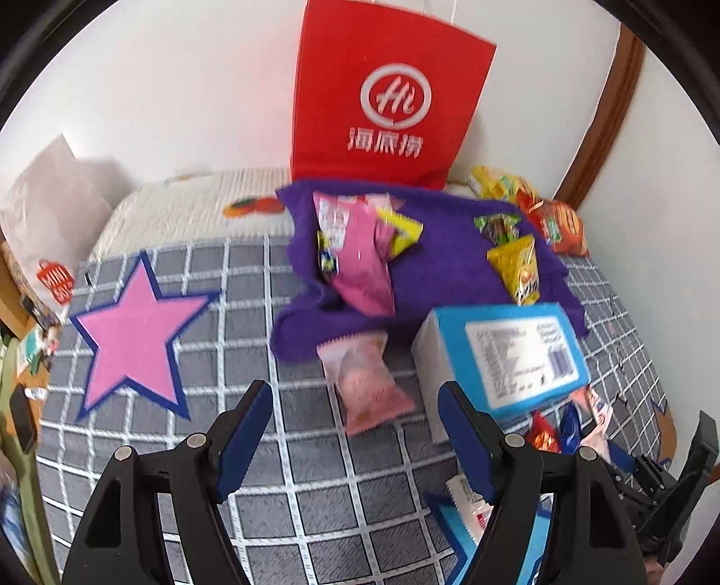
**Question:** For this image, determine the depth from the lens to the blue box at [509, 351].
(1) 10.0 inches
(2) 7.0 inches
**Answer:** 2

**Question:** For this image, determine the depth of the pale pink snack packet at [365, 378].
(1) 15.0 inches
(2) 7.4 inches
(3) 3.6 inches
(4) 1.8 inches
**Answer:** 2

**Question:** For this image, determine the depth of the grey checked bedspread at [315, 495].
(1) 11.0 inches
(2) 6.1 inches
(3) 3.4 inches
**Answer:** 2

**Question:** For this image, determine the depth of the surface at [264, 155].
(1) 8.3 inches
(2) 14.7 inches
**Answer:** 2

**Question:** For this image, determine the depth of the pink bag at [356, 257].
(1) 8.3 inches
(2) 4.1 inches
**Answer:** 1

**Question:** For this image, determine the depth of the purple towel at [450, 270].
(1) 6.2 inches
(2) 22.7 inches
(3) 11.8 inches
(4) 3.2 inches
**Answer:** 3

